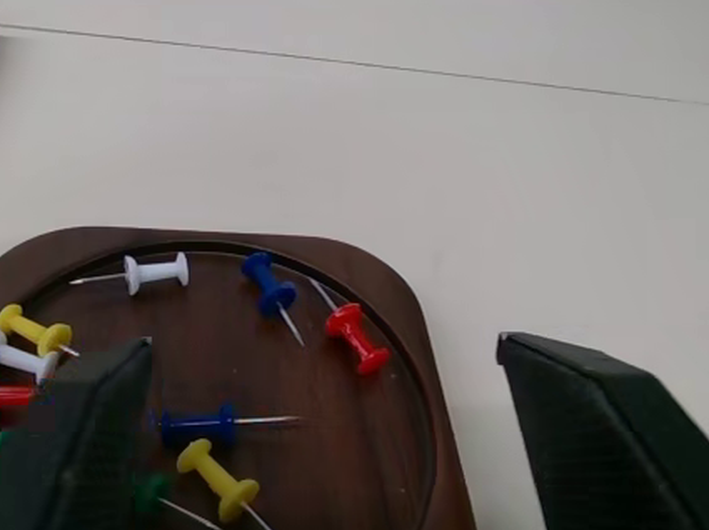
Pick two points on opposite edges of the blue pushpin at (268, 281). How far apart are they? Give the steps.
True size: about 2.0 cm
Opposite edges: (256, 252), (290, 330)
Size in the image = sqrt((290 - 256)^2 + (330 - 252)^2) = 85 px
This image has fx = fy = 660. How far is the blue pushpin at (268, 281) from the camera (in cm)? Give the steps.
Distance = focal length * true size / size in the image = 660 * 2.0 / 85 = 15.5 cm
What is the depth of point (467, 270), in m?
0.172
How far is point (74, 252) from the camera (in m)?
0.148
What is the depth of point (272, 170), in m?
0.188
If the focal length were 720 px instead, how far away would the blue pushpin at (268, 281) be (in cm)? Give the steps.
Distance = focal length * true size / size in the image = 720 * 2.0 / 85 = 16.9 cm
